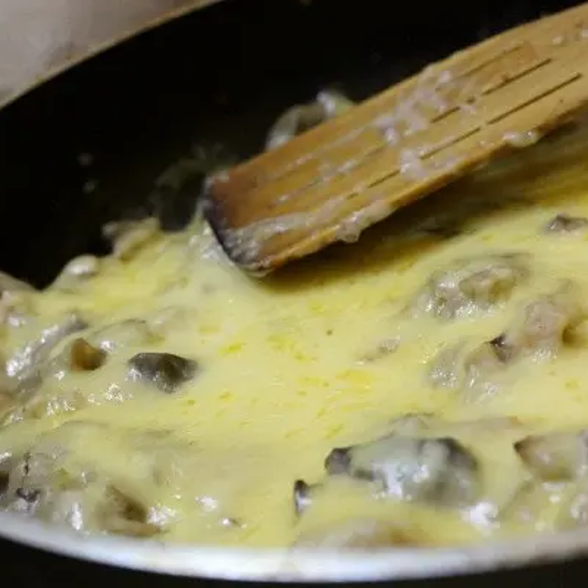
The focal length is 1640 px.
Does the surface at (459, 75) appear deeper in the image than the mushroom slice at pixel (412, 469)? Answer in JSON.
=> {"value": true}
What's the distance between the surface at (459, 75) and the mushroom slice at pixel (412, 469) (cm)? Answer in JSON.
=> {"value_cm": 16.8}
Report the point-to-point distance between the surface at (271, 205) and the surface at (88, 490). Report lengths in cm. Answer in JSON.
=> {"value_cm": 12.9}
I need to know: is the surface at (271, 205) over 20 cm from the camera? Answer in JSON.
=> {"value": true}
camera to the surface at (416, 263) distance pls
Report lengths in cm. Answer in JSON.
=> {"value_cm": 46.1}
